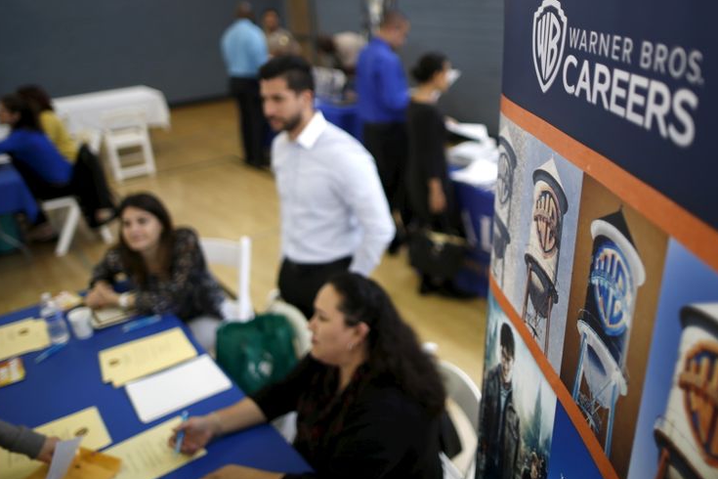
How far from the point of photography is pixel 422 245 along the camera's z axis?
369 centimetres

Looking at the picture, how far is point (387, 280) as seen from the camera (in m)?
4.16

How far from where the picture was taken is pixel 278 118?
2.25 m

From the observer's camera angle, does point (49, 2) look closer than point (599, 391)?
No

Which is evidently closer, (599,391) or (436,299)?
(599,391)

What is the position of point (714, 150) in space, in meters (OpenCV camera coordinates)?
(0.28, -0.07, 0.44)

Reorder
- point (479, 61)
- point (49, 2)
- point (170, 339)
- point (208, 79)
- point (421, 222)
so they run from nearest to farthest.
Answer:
point (170, 339) < point (421, 222) < point (479, 61) < point (49, 2) < point (208, 79)

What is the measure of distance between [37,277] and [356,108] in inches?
128

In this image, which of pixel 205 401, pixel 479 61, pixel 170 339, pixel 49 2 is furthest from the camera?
pixel 49 2

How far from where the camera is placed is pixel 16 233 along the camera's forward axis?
188 inches

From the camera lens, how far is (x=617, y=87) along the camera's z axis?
0.57 meters

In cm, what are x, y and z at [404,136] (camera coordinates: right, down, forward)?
(36, -82, 440)

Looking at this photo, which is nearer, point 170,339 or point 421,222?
point 170,339

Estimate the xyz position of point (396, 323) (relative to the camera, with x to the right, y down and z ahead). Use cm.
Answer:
(11, 26, 171)

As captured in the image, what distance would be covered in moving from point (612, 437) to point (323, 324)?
1.11 meters

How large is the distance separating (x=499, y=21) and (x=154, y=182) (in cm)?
414

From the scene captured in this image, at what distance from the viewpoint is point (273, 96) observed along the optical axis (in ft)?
7.32

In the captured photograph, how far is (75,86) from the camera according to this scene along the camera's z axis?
890 cm

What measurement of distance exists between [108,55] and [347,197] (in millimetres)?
8460

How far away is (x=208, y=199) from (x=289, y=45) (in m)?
1.99

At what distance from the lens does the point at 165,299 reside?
2.39 m

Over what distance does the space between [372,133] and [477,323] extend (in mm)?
1771

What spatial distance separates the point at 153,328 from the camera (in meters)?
2.28
